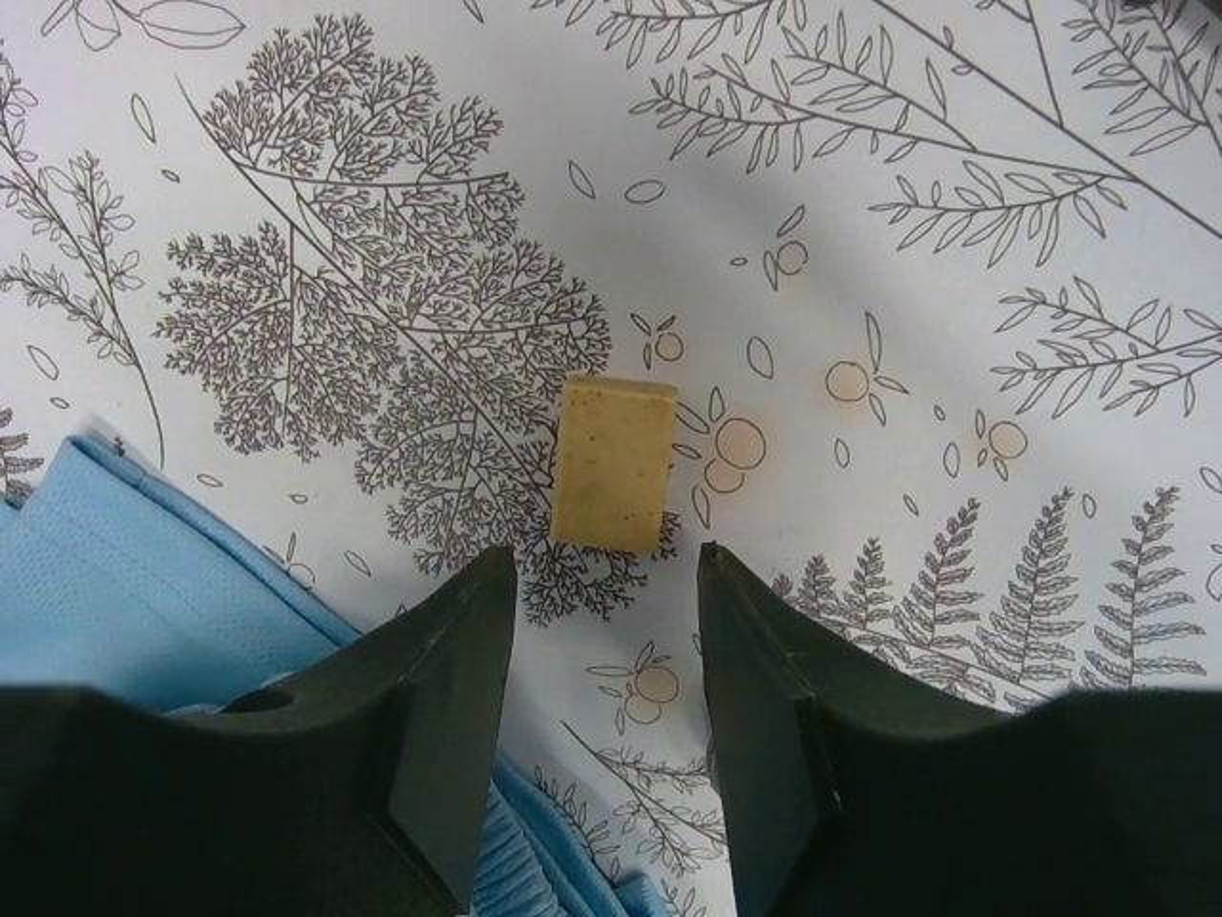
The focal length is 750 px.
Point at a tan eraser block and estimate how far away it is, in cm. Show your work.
Position in the image: (617, 421)
Opposite edges: (601, 546), (622, 379)
Size in pixels = √((622 - 601)² + (546 - 379)²) = 168 px
Actual size ≈ 3.3 cm
Distance from the camera = focal length · actual size / size in pixels = 750 · 3.3 / 168 = 14.7 cm
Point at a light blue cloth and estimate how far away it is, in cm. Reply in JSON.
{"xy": [134, 597], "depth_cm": 17.0}
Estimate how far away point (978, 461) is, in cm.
14.9
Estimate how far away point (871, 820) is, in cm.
5.4
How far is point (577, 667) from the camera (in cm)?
17.3
